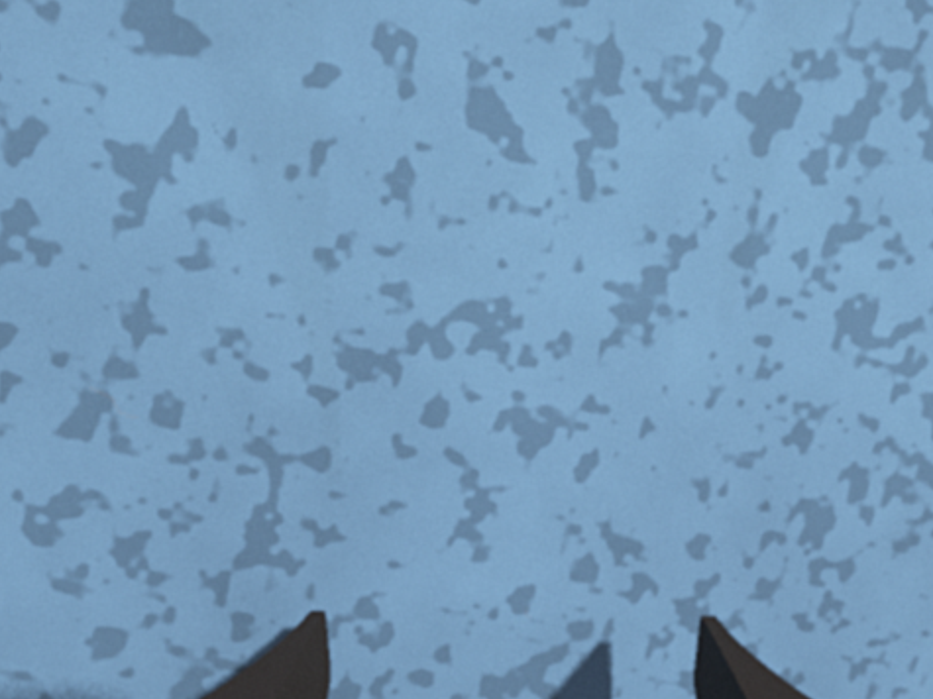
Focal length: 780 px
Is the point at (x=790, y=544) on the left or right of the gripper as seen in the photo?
right

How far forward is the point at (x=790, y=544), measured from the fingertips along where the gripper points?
1.4 inches

